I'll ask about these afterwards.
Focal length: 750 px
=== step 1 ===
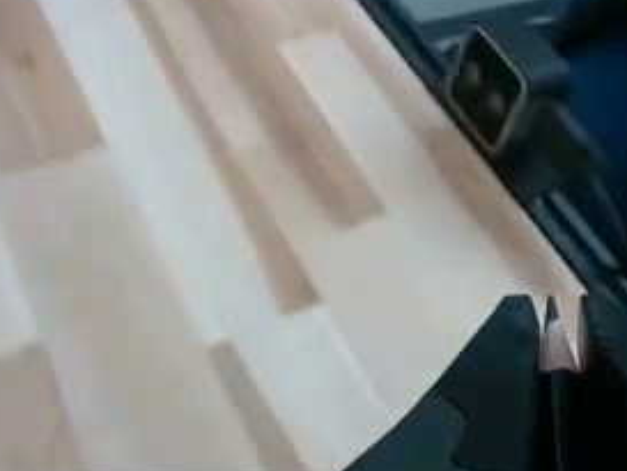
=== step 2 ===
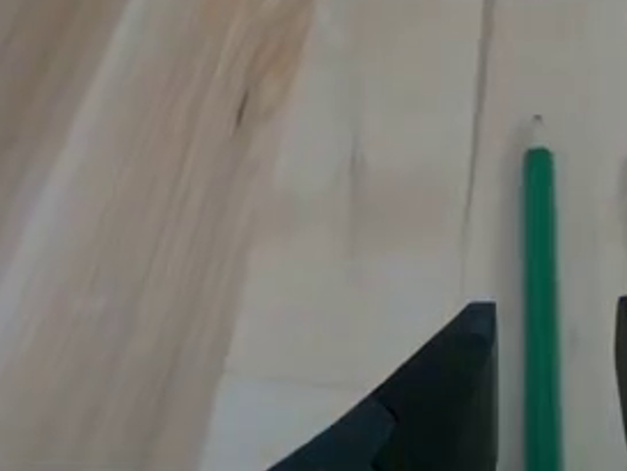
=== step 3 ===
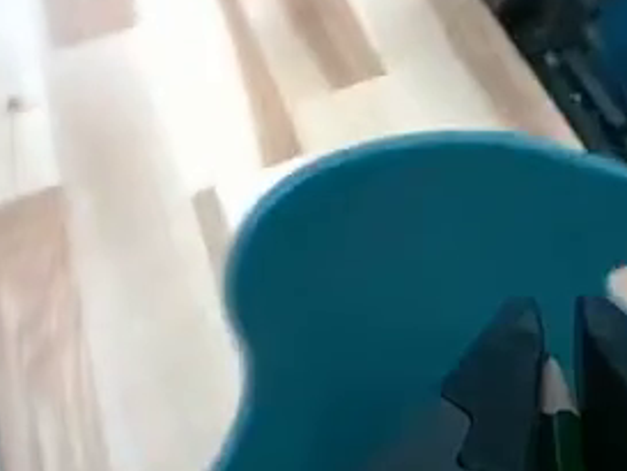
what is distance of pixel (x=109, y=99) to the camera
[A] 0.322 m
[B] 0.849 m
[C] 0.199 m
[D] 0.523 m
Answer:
[A] 0.322 m
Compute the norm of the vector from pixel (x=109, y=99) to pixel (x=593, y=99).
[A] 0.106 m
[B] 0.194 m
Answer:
[B] 0.194 m
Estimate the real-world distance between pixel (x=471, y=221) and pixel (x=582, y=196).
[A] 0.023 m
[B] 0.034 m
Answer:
[A] 0.023 m
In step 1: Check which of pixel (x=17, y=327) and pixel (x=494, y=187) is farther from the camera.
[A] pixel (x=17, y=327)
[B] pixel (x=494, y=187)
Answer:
[B] pixel (x=494, y=187)
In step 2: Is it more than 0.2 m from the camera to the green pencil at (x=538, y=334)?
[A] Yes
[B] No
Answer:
[B] No
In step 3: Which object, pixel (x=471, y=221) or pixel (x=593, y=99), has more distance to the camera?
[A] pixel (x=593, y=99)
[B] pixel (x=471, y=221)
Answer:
[A] pixel (x=593, y=99)
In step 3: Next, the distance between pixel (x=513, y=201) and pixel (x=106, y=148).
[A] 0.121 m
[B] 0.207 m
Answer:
[B] 0.207 m
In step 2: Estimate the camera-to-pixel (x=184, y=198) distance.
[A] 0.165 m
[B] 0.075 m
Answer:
[A] 0.165 m
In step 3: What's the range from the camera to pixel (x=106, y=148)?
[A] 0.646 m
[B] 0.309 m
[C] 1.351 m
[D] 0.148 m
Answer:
[B] 0.309 m
